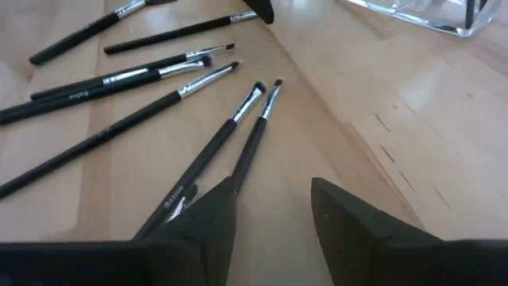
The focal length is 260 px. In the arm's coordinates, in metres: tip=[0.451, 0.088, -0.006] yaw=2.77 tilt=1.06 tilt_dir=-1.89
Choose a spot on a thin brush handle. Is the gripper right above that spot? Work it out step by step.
Thin brush handle: at (164, 209)
Going straight down, the gripper lands at: (277, 199)
Gap right in the picture ≈ -0.050 m
Gap up in the picture ≈ -0.004 m
Picture right, in the arm's axes = (cos(yaw), sin(yaw)) = (cos(2.77), sin(2.77)) = (-0.932, 0.363)
Picture up, in the arm's axes = (-sin(yaw), cos(yaw)) = (-0.363, -0.932)
Move = gap right · picture right + gap up · picture up = -0.050 · (-0.932, 0.363) + (-0.004) · (-0.363, -0.932) = (0.048, -0.014) m
New position = tip + move = (0.451, 0.088) + (0.048, -0.014) = (0.499, 0.074) m
Length of the move = √(0.048² + (-0.014)²) = 0.050 m
Lined up (within 0.02 m)? 0.050 ≥ 0.02, so no
